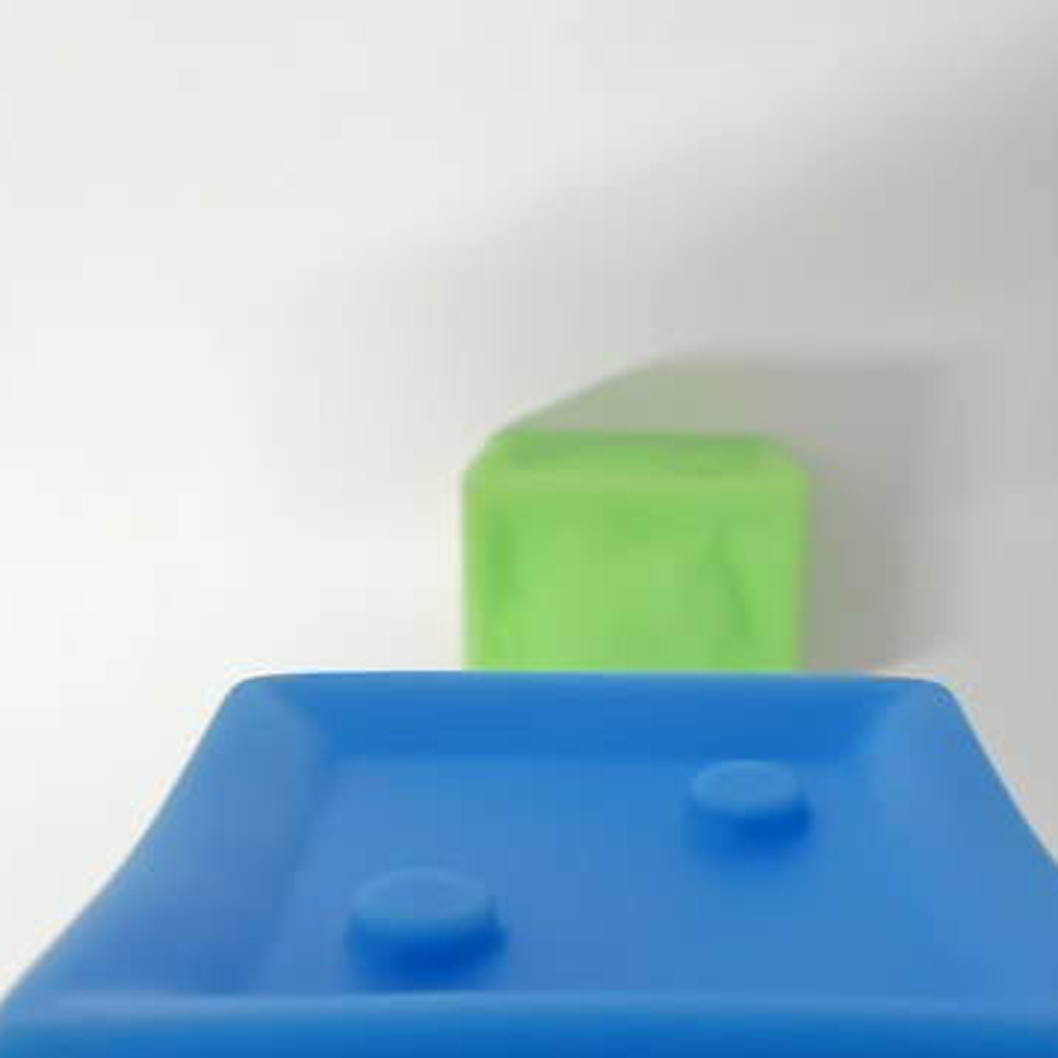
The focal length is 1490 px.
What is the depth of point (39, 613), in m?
0.284
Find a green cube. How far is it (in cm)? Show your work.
Pixel: (639, 551)
Endpoints: (468, 549), (802, 549)
Span in pixels = 802 - 468 = 334 px
True span ≈ 5.1 cm
Distance from the camera = focal length × true span / span in pixels = 1490 × 5.1 / 334 = 22.8 cm
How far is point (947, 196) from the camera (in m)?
0.262
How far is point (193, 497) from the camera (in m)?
0.278
